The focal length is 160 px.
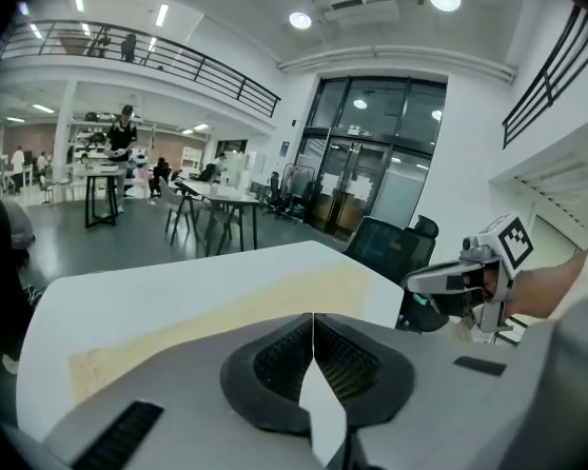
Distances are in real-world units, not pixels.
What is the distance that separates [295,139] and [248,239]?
3390mm

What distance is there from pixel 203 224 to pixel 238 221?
1139mm

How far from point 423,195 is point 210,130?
670.7 centimetres

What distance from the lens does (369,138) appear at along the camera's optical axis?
319.1 centimetres

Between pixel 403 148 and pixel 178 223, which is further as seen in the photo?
pixel 403 148

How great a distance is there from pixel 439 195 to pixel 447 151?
2.984 feet

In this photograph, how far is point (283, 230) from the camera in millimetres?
3622

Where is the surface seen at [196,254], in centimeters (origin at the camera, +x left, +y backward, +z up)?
(118.7, -180.9, -23.4)

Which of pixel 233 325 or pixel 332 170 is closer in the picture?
pixel 233 325

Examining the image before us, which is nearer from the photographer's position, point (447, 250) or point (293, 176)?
point (447, 250)

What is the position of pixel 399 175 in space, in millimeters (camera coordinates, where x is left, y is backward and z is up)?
(-2355, -3004, 1363)

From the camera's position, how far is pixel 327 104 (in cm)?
391.8

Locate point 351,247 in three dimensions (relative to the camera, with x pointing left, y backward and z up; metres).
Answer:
(-0.479, -1.276, -0.103)

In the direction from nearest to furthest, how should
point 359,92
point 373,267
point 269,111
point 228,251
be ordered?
point 373,267 < point 228,251 < point 359,92 < point 269,111

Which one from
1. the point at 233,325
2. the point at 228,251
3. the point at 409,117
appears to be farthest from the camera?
the point at 409,117

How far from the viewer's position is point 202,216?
301.4 centimetres

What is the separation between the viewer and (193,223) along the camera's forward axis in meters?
1.899

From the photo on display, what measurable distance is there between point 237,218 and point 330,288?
1.696 m

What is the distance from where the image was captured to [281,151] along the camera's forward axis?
4570 millimetres

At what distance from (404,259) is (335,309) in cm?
90.5

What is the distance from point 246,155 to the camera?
198.95 inches

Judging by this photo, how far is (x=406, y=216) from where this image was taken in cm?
300.4

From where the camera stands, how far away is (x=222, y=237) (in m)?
1.875
